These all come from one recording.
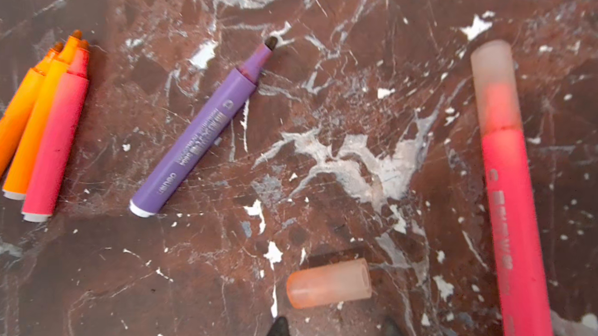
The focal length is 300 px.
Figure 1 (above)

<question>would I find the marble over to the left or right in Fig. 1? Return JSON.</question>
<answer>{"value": "left"}</answer>
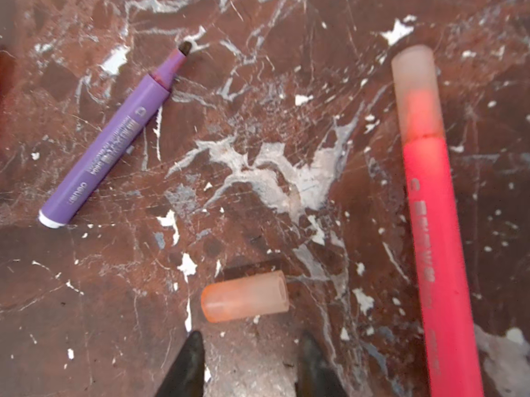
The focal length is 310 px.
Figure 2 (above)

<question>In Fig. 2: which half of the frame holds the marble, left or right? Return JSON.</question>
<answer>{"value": "left"}</answer>
